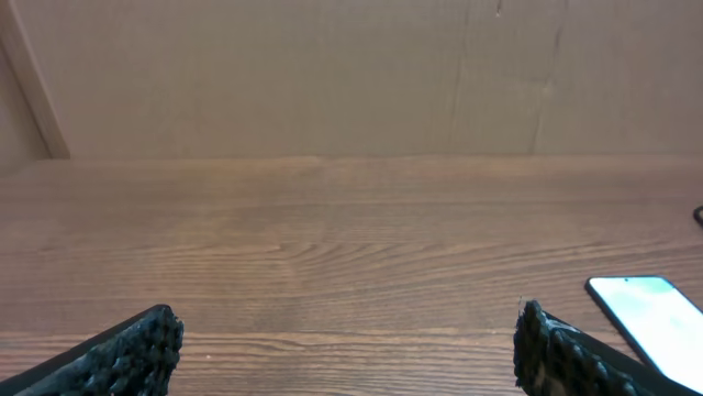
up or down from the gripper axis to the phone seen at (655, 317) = down
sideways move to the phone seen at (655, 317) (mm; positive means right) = 260
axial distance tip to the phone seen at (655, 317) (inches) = 6.2
